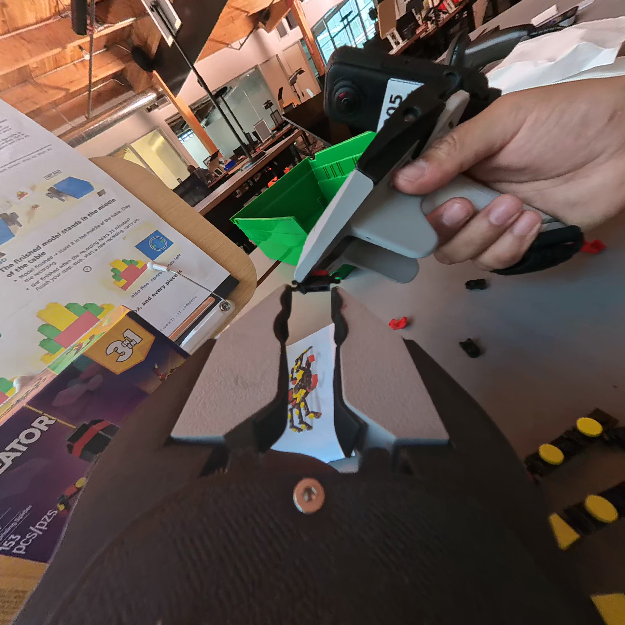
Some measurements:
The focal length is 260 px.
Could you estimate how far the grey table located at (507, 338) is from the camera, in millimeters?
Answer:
~177 mm.
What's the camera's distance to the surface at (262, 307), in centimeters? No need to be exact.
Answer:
~11 cm.
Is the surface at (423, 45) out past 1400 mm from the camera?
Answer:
Yes.
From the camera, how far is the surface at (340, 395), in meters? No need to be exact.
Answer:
~0.07 m.
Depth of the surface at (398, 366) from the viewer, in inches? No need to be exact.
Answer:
~3 in.
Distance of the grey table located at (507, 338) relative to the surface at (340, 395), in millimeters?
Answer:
~161 mm.
